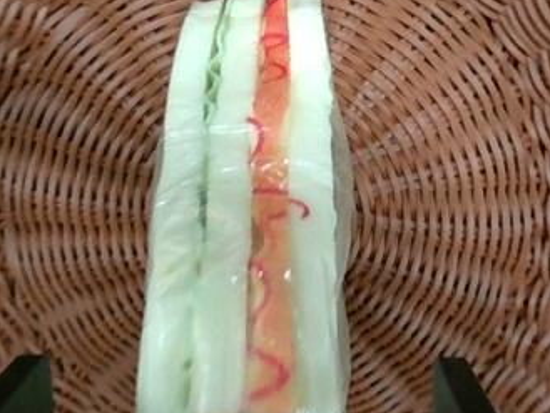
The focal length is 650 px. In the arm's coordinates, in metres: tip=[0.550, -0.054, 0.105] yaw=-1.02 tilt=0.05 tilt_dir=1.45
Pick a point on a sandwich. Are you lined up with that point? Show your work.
Sandwich: pixel (249, 285)
Where the gripper would land: (247, 366)
Error right in the image: about 0.001 m
Error up in the image: about 0.023 m
Image right, in the arm's axes = (cos(yaw), sin(yaw)) = (cos(-1.02), sin(-1.02)) = (0.523, -0.852)
Image up, in the arm's axes = (-sin(yaw), cos(yaw)) = (0.852, 0.523)
Move = error right * image right + error up * image up = 0.001 * (0.523, -0.852) + 0.023 * (0.852, 0.523) = (0.020, 0.011) m
Target = tip + move = (0.550, -0.054) + (0.020, 0.011) = (0.570, -0.043) m
Length of the move = sqrt(0.020^2 + 0.011^2) = 0.023 m
Lined up (within 0.02 m)? 0.023 >= 0.02, so no
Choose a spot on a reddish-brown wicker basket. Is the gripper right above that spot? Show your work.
Reddish-brown wicker basket: pixel (509, 84)
Where the gripper would land: (247, 366)
Error right in the image: about 0.090 m
Error up in the image: about 0.068 m
Image right, in the arm's axes = (cos(yaw), sin(yaw)) = (cos(-1.02), sin(-1.02)) = (0.523, -0.852)
Image up, in the arm's axes = (-sin(yaw), cos(yaw)) = (0.852, 0.523)
Move = error right * image right + error up * image up = 0.090 * (0.523, -0.852) + 0.068 * (0.852, 0.523) = (0.105, -0.041) m
Target = tip + move = (0.550, -0.054) + (0.105, -0.041) = (0.655, -0.095) m
Length of the move = sqrt(0.105^2 + (-0.041)^2) = 0.113 m
Lined up (within 0.02 m)? 0.113 >= 0.02, so no
